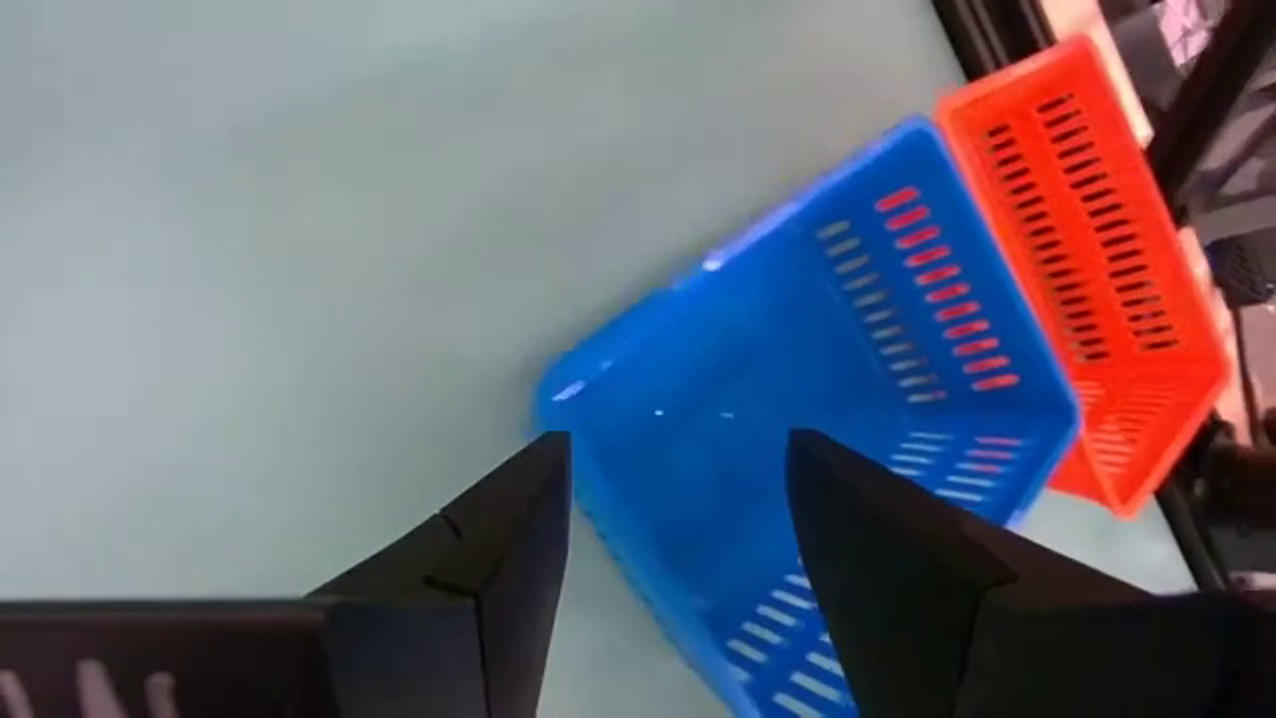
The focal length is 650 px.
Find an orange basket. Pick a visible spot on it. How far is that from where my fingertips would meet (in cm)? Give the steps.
Where the fingertips would meet: at (697, 470), depth ≈ 10.9 cm
Orange basket: at (1047, 152), depth ≈ 26.9 cm
Forward = object depth − fingertip depth = 26.9 − 10.9 = 16.0 cm
Right of the fingertips ≈ 16.2 cm
Down from the fingertips ≈ -10.4 cm
Total distance = √(forward² + right² + down²) = √(16.0² + 16.2² + (-10.4)²) = 25.0 cm
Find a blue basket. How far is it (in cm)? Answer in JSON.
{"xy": [844, 328], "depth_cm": 24.2}
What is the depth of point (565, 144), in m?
0.20
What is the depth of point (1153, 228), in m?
0.26
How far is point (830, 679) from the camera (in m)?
0.16
